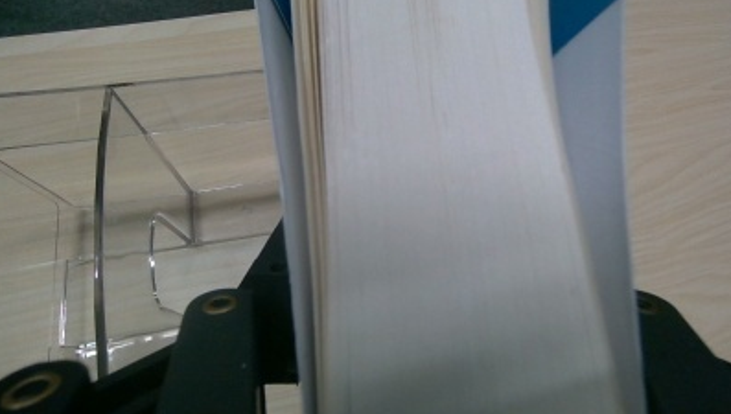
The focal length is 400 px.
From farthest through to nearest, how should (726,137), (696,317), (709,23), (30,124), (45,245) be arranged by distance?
(709,23)
(726,137)
(696,317)
(45,245)
(30,124)

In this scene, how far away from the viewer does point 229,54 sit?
342 mm

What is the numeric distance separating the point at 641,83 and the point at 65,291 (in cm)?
51.4

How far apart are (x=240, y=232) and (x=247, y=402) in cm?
24.1

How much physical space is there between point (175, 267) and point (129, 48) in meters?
0.20

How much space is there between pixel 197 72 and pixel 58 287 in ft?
0.63

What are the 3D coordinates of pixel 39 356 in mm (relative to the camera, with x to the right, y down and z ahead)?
(-204, 93, 247)

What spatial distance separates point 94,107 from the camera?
18.8 cm

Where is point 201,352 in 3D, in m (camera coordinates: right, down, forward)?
(-0.028, 0.025, 0.069)

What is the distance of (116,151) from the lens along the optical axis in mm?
173

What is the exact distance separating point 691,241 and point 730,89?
7.24 inches

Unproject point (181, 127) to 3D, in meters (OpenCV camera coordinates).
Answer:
(-0.097, -0.042, 0.211)

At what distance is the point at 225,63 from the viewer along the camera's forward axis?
1.109 ft

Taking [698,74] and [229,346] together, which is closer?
[229,346]

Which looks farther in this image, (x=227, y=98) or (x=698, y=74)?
(x=698, y=74)

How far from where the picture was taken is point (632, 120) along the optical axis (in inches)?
14.42

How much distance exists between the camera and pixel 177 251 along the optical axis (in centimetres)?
27.8

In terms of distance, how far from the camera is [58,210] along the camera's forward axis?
0.28 meters

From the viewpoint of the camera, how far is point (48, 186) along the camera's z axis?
0.28 m

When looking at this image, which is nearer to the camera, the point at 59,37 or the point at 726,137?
the point at 59,37

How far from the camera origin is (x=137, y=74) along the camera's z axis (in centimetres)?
32.4

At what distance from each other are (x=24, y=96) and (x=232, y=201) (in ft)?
0.46

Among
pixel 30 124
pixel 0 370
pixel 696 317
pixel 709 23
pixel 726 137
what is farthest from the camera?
pixel 709 23
